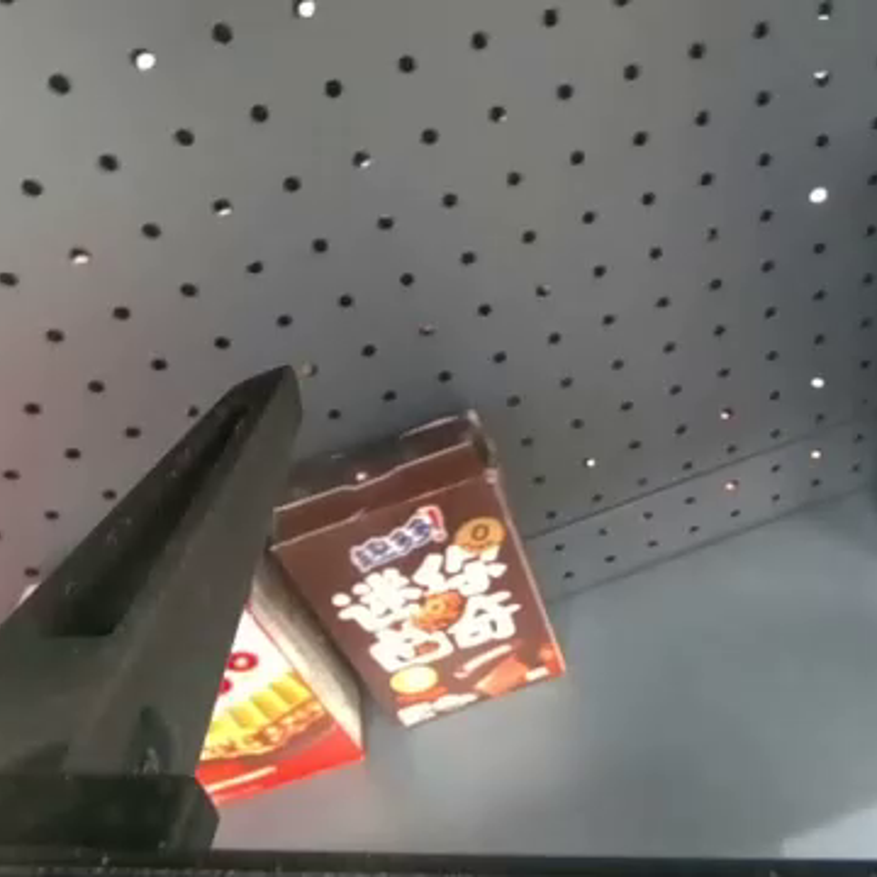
- Camera distance of the brown biscuit box at [417, 598]? Use centimeters.
= 34.9
- the depth at the pegboard at [571, 220]? Use centimeters.
= 31.3
- How much jaw opening does the brown biscuit box at [417, 598] require? Use centimeters.
= 9.2
- Find the distance between the red wafer box at [266, 707] and the camera. Use centimeters.
= 35.4
- Please estimate how far the red wafer box at [266, 707] lies from the brown biscuit box at [417, 598]. Use centimeters.
= 8.4
